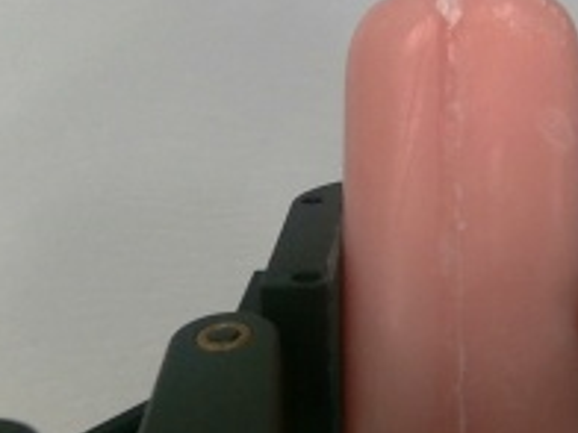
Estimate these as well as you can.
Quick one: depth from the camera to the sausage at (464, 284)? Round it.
8 cm
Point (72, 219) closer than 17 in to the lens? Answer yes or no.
Yes
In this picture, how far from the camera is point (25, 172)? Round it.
21 cm
